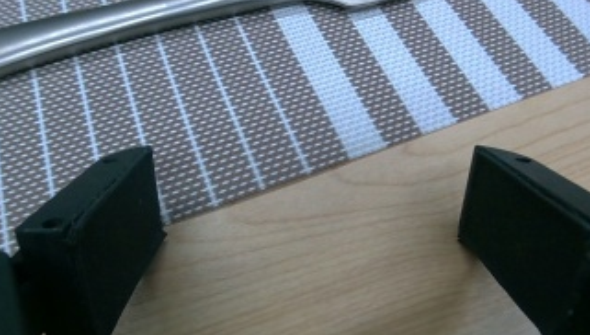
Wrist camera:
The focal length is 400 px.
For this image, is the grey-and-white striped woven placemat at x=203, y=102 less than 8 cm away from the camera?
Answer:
no
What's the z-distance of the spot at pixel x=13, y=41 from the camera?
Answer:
I'd say 11.4 cm.
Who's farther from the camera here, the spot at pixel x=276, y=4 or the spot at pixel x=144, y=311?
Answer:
the spot at pixel x=276, y=4
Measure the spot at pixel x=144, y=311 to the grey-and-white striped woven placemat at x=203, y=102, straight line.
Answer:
I'd say 5.8 cm.
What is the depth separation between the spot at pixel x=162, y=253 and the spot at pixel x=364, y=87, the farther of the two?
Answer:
2.5 cm more distance.
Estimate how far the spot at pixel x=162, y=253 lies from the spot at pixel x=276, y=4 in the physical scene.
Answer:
8.6 cm
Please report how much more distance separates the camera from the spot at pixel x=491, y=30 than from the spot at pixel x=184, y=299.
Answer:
Around 4.1 cm deeper.
